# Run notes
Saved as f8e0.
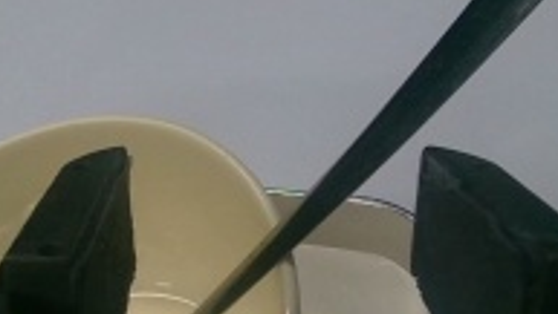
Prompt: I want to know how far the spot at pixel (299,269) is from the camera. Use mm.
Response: 196mm

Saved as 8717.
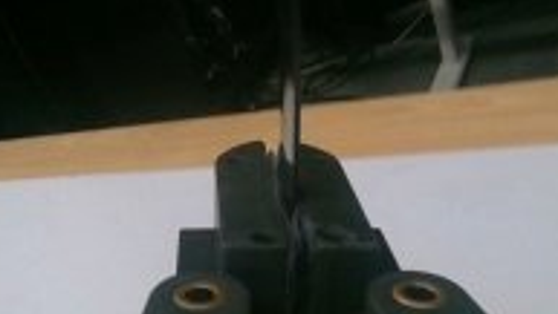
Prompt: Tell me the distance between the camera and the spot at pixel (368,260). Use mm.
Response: 76mm

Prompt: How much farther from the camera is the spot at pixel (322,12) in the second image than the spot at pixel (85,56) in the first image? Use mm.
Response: 1645mm

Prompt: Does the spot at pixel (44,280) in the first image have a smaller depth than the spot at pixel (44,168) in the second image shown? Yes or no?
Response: yes

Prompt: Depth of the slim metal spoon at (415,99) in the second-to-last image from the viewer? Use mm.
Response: 101mm

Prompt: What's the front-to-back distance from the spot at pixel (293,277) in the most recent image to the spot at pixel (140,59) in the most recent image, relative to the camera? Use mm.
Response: 1624mm

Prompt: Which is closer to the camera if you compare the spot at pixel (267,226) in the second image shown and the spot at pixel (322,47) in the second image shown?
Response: the spot at pixel (267,226) in the second image shown

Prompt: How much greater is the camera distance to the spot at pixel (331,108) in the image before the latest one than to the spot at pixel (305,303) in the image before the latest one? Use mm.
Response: 52mm

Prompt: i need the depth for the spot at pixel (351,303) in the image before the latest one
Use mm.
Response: 186mm

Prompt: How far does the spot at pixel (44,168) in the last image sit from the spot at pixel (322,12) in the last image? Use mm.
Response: 1505mm

